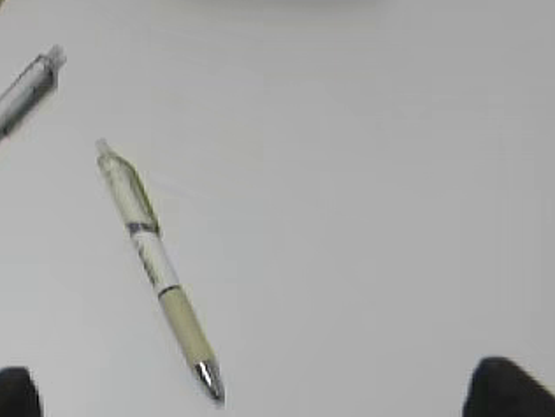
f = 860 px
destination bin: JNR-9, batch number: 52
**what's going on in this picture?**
two pens are lying on a plain pale surface, one of them cut off by the left edge, with dark gripper tips showing at the bottom corners.

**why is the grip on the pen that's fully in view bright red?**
it isn't red, the grip is a pale yellowish green.

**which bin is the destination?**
bin JNR-9

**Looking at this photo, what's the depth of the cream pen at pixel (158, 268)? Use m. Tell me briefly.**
0.383 metres.

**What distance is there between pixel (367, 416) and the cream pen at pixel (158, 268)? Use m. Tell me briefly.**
About 0.112 metres.

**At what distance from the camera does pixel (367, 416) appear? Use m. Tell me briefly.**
0.358 metres from the camera.

